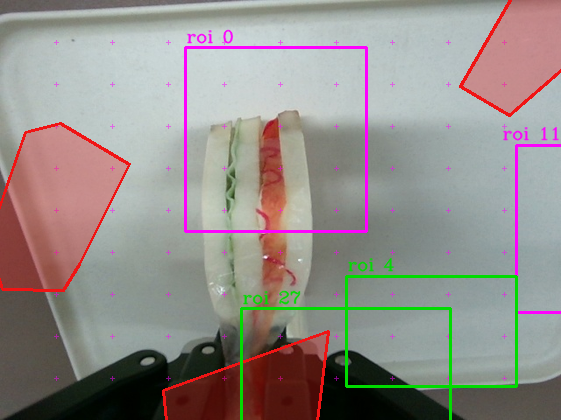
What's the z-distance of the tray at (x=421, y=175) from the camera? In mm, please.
210 millimetres
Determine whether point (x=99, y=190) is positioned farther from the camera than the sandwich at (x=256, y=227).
Yes
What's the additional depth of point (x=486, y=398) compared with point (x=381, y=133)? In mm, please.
80 millimetres
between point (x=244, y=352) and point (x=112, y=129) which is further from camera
Point (x=112, y=129)
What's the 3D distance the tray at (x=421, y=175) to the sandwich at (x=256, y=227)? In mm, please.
124 millimetres
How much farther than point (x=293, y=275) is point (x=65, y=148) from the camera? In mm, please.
67 millimetres
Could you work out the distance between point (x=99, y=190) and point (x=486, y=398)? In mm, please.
336 millimetres
